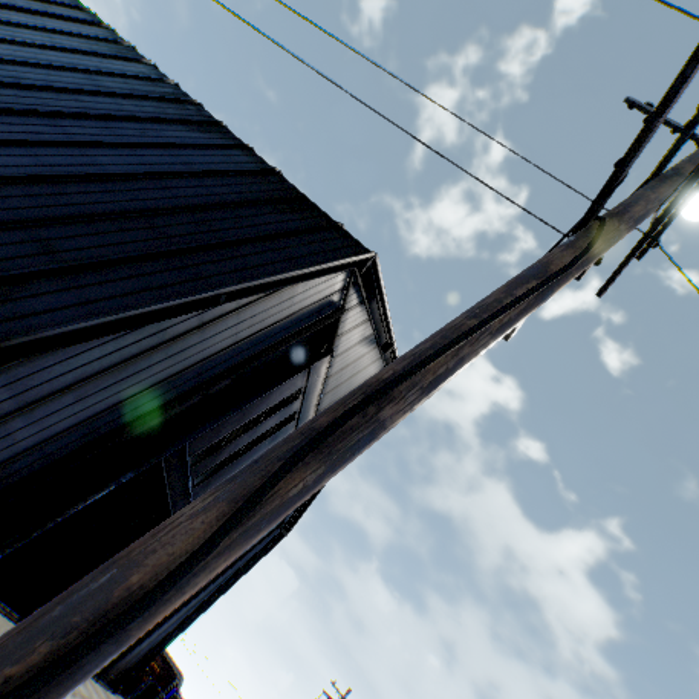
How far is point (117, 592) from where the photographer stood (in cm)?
132

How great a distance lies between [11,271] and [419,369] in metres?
8.81

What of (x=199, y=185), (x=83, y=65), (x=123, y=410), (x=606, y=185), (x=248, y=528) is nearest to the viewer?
(x=248, y=528)

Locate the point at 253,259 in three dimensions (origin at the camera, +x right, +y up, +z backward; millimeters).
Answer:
(-2185, 2091, -11316)

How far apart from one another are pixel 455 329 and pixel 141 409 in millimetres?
10941

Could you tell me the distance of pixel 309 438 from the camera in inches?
66.4

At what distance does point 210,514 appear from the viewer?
1.48 metres

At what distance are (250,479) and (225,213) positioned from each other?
11.7m

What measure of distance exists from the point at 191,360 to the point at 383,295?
6725 mm

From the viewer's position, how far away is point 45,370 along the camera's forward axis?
8880 millimetres

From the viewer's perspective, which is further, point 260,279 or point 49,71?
point 49,71

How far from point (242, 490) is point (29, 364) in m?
8.59

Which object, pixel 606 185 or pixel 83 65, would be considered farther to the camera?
pixel 83 65

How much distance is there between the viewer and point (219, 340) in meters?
11.9

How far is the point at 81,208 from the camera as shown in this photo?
10405mm

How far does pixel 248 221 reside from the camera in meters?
12.4

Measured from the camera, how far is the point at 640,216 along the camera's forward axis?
3241 millimetres

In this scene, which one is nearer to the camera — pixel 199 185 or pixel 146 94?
pixel 199 185

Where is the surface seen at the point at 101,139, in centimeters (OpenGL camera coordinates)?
(-624, 533, -1263)

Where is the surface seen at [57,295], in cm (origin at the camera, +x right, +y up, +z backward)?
(-486, 92, -855)

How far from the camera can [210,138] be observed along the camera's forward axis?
15.0 metres

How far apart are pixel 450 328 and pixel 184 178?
12.4 meters

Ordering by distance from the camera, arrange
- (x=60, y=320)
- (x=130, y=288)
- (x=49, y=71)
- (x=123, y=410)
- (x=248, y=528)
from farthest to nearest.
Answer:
(x=49, y=71), (x=123, y=410), (x=130, y=288), (x=60, y=320), (x=248, y=528)
